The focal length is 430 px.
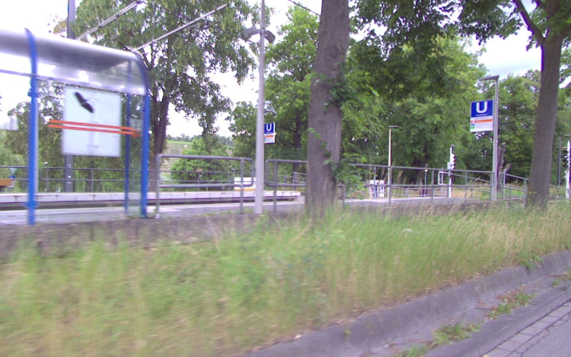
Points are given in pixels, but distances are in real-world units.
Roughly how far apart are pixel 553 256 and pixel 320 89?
457 centimetres

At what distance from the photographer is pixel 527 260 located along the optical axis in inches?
258

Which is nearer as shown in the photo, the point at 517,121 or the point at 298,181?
the point at 298,181

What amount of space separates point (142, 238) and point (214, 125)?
19.2m

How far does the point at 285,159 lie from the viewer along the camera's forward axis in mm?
7722

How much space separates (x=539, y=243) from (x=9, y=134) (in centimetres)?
780

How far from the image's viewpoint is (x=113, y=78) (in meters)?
5.51

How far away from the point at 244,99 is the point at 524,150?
38.3 metres

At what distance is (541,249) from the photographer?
7108mm

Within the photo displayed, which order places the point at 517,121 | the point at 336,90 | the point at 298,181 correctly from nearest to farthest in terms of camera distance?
1. the point at 336,90
2. the point at 298,181
3. the point at 517,121

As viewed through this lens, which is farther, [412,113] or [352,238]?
[412,113]

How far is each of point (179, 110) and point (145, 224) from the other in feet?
66.9

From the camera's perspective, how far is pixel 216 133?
79.5 ft

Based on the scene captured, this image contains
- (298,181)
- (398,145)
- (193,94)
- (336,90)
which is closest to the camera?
(336,90)

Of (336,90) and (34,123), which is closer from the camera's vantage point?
(34,123)

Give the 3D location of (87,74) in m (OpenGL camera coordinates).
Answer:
(-2.55, 1.29, -5.25)

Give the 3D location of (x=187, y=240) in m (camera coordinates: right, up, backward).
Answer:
(-1.42, -0.86, -6.03)

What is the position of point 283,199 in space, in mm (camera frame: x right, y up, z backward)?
(-75, -505, -10674)

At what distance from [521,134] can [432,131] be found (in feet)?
66.9

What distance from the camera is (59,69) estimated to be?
504 cm

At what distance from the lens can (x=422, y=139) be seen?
36.7 m

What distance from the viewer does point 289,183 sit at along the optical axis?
7825mm

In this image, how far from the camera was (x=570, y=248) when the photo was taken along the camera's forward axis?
822cm
